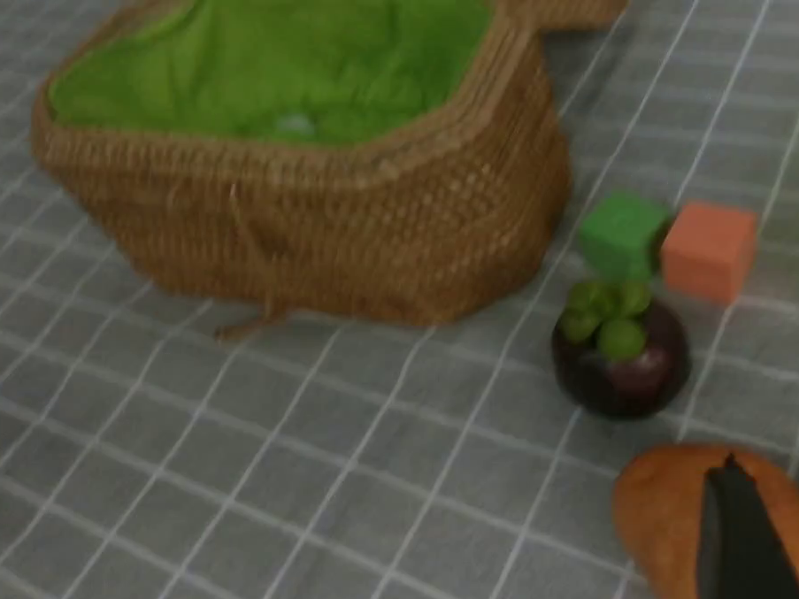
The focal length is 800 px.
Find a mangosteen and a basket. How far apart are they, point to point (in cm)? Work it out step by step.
Mangosteen: pixel (622, 352), depth ~ 36.0 cm
Basket: pixel (389, 228), depth ~ 36.3 cm
Difference in the image plane ~ 11.9 cm
Depth difference = 36.3 - 36.0 = 0.3 cm
Total distance = sqrt(difference in the image plane**2 + depth difference**2) = sqrt(11.9**2 + 0.3**2) = 11.9 cm
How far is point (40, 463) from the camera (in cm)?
47.0
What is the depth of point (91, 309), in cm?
55.1
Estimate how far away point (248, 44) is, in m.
0.496
